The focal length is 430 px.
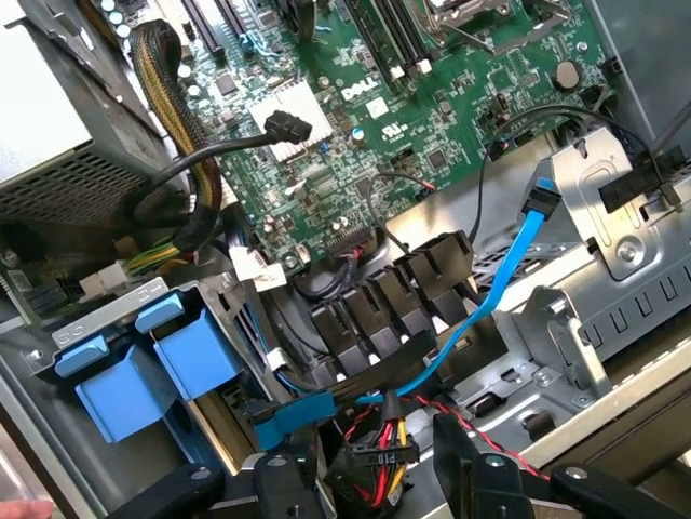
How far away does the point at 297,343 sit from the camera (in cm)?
27.8

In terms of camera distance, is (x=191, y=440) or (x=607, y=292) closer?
(x=191, y=440)

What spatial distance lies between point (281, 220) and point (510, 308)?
162mm

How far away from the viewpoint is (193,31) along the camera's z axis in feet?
0.945

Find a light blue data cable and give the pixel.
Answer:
[507, 276]

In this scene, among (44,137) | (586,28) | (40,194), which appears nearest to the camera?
(44,137)

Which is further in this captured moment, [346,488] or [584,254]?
[584,254]

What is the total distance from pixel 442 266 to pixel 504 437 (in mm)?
93

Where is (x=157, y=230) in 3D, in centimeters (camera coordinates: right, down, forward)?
(-12.4, -2.2, 28.0)

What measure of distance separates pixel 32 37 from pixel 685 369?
0.283m

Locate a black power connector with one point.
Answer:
(366, 466)

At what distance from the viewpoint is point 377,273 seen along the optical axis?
260mm

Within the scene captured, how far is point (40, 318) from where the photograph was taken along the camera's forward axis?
6.65 inches

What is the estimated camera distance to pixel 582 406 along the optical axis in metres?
0.190

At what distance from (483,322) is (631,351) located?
0.098 metres

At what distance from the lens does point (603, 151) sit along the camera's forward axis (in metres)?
0.245

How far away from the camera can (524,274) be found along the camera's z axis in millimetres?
251

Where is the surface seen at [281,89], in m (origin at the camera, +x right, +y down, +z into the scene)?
(-0.044, -0.121, 0.293)

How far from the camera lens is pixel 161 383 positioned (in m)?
0.171
